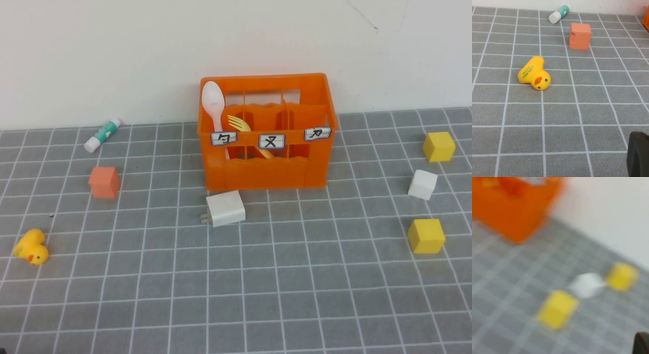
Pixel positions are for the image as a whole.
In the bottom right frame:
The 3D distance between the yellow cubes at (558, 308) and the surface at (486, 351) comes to 4.4 inches.
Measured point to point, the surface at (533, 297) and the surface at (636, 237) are 12.6 inches apart.
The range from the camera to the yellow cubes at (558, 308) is 15.5 inches.
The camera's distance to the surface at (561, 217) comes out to 26.8 inches.
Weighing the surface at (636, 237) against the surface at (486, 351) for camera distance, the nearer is the surface at (486, 351).
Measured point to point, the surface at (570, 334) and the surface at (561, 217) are 13.4 inches apart.
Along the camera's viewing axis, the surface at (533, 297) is 17.3 inches out.
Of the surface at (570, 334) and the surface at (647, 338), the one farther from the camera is the surface at (570, 334).
